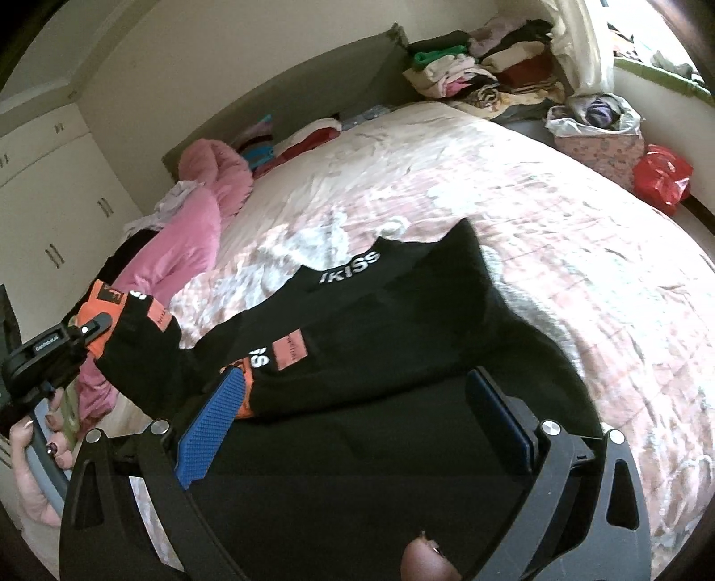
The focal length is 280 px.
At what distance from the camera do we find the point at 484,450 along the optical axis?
0.541 feet

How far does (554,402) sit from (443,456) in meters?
0.095

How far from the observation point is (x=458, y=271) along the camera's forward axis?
0.938 feet

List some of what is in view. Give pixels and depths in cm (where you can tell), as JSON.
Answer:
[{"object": "bed", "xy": [559, 233], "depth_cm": 28.4}, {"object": "small black sweater", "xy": [393, 322], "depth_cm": 29.4}, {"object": "red bag", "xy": [662, 179]}]

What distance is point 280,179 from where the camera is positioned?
1.193m

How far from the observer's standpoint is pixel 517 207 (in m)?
0.354

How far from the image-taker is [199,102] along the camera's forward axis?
158.4 cm

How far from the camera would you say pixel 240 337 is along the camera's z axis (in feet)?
1.252

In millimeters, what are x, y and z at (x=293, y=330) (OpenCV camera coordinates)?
(-79, 49, 349)

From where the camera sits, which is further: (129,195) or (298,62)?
(129,195)

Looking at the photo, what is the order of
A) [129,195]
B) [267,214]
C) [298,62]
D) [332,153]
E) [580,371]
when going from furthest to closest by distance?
1. [129,195]
2. [298,62]
3. [332,153]
4. [267,214]
5. [580,371]

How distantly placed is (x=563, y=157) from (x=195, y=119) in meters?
2.472

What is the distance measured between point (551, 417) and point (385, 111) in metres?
1.816

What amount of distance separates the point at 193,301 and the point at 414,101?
1817 millimetres

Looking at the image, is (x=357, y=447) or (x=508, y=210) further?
(x=508, y=210)

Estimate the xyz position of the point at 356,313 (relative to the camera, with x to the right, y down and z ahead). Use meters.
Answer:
(0.002, 0.024, 0.326)

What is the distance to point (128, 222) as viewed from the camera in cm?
198.8

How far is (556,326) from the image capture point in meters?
0.201
